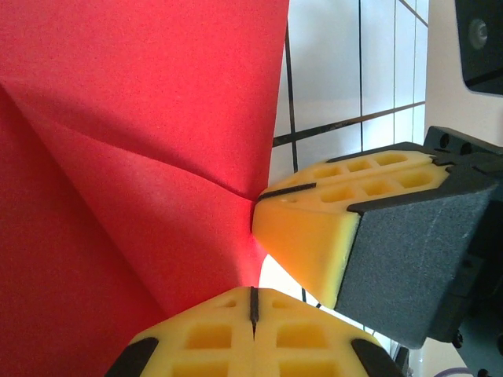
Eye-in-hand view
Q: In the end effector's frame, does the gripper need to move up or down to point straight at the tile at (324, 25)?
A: up
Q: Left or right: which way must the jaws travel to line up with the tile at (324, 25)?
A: right
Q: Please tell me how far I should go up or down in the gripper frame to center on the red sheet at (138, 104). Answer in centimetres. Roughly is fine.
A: up: 6 cm
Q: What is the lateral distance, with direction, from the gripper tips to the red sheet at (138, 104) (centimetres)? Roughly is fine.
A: left: 3 cm
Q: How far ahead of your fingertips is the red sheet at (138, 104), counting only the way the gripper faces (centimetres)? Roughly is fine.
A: about 1 cm
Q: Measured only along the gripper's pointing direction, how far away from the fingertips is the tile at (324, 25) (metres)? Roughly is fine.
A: about 0.11 m
